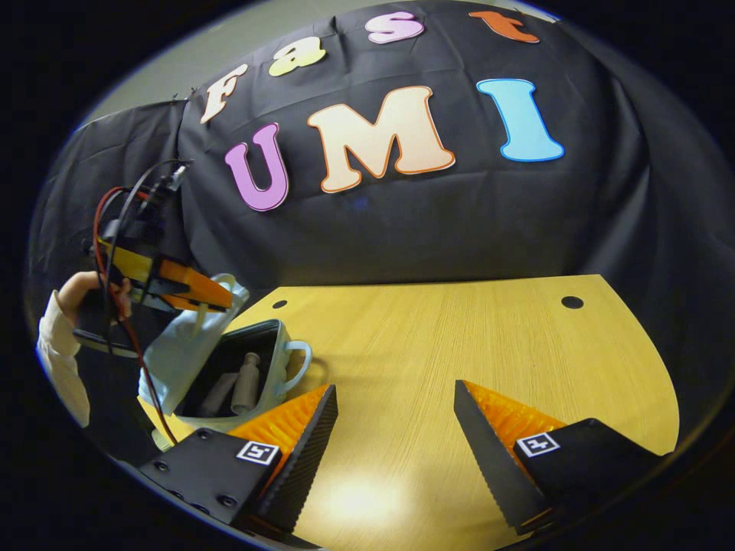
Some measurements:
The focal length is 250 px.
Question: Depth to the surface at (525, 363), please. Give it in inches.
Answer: 12.8 inches

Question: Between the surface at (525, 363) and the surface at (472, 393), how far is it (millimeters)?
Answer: 309 millimeters

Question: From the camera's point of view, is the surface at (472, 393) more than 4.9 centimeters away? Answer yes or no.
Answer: yes

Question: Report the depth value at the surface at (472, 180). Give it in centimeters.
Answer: 51.7 centimeters

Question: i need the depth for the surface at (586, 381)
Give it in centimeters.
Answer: 22.9 centimeters

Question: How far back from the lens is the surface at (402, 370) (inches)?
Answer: 16.0 inches

